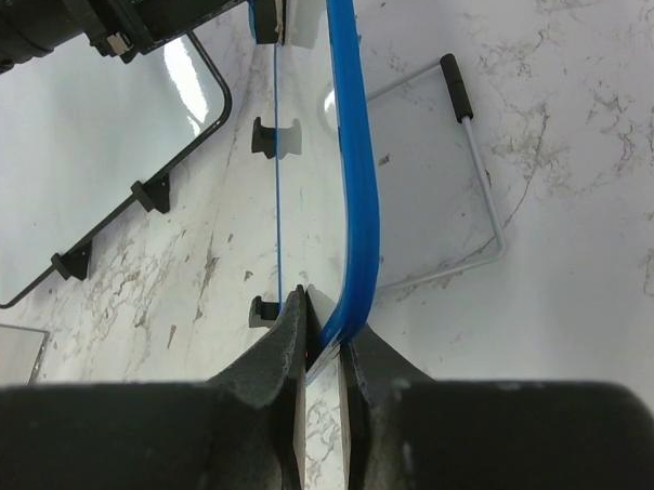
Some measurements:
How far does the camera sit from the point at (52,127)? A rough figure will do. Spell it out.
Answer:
forty-four centimetres
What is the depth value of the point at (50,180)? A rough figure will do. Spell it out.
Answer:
forty-six centimetres
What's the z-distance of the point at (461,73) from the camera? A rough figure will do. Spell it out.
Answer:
twenty-eight centimetres
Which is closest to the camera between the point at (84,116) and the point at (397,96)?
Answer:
the point at (397,96)
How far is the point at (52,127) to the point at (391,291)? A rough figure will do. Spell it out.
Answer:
forty centimetres
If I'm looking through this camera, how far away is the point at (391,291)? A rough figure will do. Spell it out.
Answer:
twenty-six centimetres
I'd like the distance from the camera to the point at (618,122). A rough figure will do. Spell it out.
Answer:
twenty-two centimetres
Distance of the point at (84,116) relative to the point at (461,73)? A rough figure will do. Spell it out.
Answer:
thirty-seven centimetres
